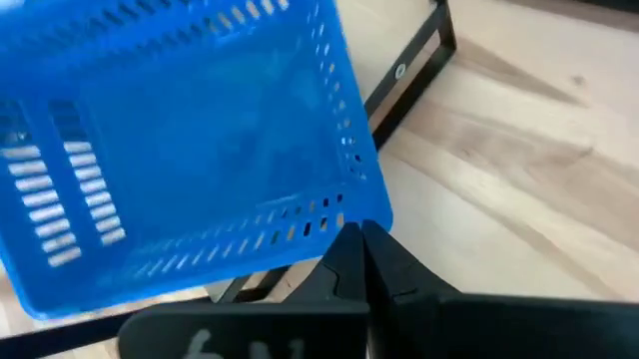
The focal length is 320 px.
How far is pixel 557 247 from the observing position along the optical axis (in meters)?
0.147

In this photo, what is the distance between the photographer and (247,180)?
199 mm

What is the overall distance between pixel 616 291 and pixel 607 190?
43mm

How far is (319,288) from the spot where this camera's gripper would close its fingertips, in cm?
4.8

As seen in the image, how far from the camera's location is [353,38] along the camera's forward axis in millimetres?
212

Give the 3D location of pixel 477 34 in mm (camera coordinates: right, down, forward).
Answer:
(86, -82, 177)

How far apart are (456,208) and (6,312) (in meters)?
0.563

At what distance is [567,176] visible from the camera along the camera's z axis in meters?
0.149

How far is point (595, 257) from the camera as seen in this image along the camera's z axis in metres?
0.140

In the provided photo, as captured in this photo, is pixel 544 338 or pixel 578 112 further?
pixel 578 112

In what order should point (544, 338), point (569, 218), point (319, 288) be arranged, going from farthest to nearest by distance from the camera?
point (569, 218)
point (319, 288)
point (544, 338)

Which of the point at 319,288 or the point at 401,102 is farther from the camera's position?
the point at 401,102

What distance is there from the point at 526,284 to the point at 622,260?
3.8 cm

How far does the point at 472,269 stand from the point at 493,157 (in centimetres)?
5.9

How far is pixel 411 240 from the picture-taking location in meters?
0.180

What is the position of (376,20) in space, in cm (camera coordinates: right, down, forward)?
(3.4, -10.2, 20.4)

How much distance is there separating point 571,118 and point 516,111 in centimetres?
2.3

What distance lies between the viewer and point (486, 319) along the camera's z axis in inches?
1.43

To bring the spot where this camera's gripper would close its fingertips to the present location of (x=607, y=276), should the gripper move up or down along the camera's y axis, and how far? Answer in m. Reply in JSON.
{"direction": "down", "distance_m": 0.022}

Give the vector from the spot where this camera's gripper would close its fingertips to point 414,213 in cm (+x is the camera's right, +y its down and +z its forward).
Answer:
(4.1, 0.0, 7.2)

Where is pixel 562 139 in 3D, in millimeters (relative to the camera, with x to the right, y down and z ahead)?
(114, -20, 152)

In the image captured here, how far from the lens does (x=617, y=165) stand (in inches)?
5.54

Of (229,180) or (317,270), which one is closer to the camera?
(317,270)

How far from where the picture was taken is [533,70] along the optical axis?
0.534 feet

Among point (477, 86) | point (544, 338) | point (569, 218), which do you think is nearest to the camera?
point (544, 338)

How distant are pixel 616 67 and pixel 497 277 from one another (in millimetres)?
112

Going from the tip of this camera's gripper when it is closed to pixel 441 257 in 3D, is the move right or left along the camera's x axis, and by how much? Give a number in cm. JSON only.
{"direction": "right", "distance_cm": 5.2}
